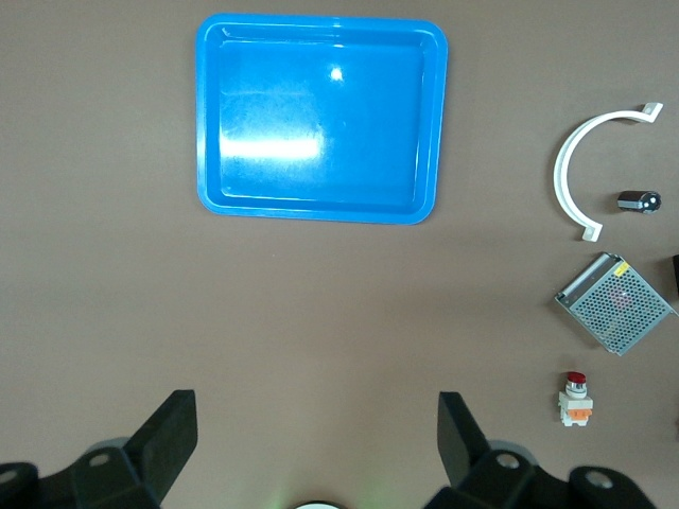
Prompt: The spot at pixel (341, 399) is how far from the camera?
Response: That's 659 mm.

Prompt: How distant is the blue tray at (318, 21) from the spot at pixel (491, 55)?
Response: I get 238 mm.

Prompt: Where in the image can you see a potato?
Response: There isn't a potato in this view.

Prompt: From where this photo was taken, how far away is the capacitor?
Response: Roughly 548 mm.

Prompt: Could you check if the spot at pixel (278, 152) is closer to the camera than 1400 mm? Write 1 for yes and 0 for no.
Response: 1

